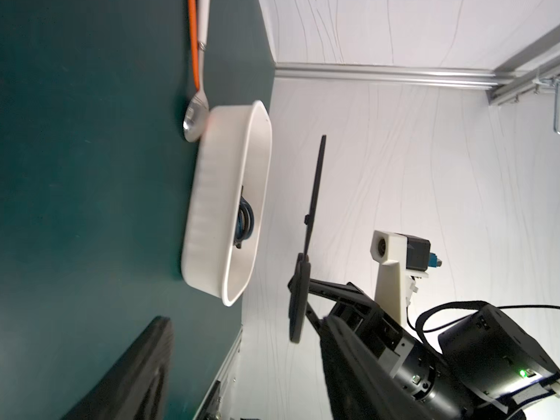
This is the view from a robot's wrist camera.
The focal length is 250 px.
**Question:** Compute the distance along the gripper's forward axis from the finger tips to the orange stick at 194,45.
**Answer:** 22cm

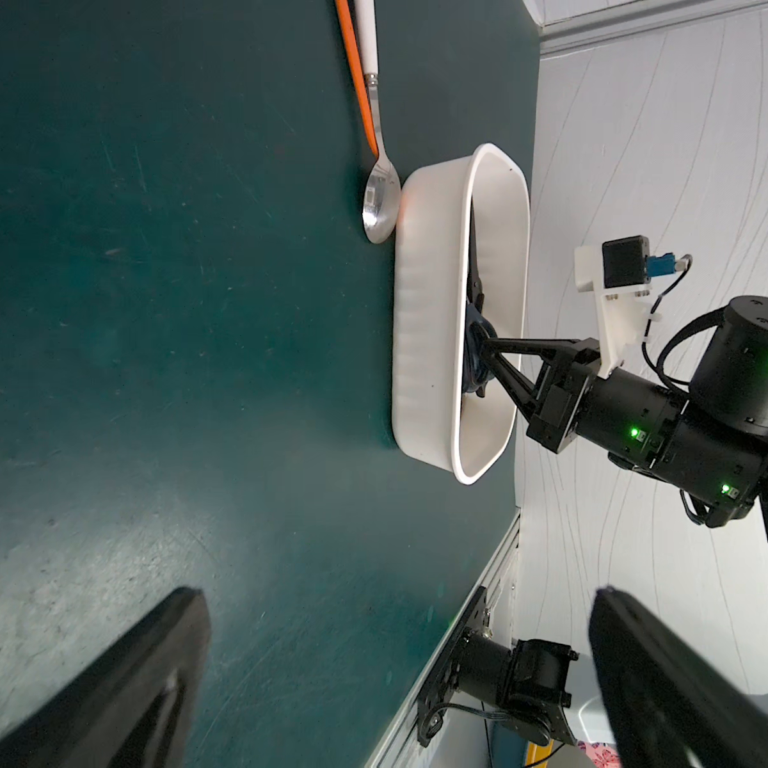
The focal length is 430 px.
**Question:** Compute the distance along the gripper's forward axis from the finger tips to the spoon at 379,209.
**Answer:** 25cm

